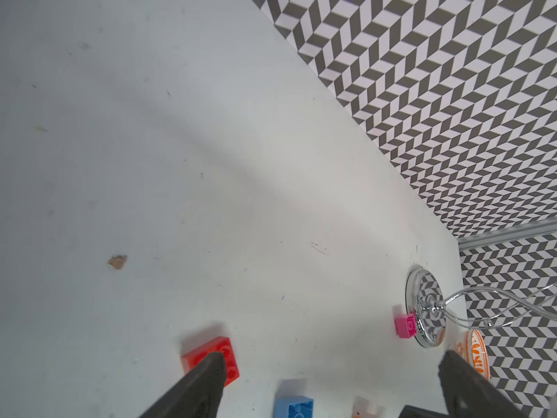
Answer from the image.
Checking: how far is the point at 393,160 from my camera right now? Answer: 20.9 inches.
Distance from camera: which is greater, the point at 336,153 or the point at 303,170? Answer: The point at 336,153.
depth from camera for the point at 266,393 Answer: 8.8 inches.
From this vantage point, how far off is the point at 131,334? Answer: 7.3 inches.
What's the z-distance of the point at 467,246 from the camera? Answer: 27.4 inches.
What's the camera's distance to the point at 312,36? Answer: 15.3 inches.
